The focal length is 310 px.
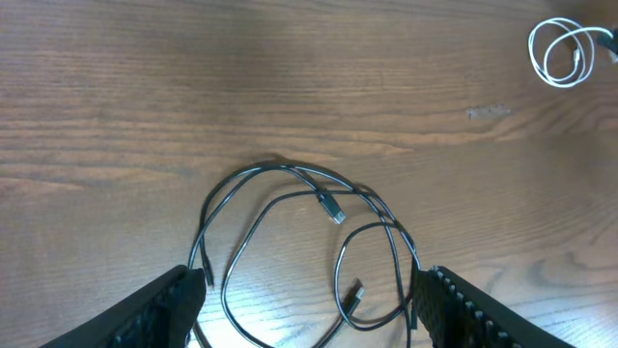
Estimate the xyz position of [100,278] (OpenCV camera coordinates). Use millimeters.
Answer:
(-203, 101, 300)

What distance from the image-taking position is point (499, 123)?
0.460 metres

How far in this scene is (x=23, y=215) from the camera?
289 millimetres

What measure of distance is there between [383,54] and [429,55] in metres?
0.072

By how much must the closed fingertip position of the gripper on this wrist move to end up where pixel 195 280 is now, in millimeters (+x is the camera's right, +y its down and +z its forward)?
(-36, 0, 4)

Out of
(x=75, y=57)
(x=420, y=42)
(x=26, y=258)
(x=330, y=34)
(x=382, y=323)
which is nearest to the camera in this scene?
(x=26, y=258)

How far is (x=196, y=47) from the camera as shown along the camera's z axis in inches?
13.79

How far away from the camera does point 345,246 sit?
1.208 ft

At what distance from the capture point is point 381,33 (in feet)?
1.382

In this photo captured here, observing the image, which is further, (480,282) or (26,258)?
(480,282)

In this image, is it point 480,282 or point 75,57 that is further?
point 480,282

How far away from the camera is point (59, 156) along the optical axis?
30.2cm

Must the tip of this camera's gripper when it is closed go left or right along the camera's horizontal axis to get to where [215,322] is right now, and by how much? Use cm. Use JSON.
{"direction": "left", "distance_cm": 9.8}

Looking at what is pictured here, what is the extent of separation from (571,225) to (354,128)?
1.246 feet

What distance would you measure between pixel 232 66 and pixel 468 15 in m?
0.364

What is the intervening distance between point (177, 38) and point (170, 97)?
0.069 m

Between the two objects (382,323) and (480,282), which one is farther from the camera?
(480,282)

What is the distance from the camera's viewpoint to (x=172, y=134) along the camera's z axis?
13.11 inches

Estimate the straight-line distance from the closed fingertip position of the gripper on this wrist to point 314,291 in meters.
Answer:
0.279

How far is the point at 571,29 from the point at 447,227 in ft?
1.398

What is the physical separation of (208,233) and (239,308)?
0.285 feet

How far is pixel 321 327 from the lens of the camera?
1.160 ft

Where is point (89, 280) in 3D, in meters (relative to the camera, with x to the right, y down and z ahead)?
(-0.213, 0.102, 0.297)

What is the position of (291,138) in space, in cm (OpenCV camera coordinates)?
(-2.4, -4.2, 36.9)

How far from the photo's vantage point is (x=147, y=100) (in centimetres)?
33.0

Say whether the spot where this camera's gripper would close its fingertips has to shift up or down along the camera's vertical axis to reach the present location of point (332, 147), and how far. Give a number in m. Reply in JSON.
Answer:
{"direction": "up", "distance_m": 0.067}

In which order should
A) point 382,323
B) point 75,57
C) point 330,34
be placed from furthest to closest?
point 330,34 > point 382,323 > point 75,57
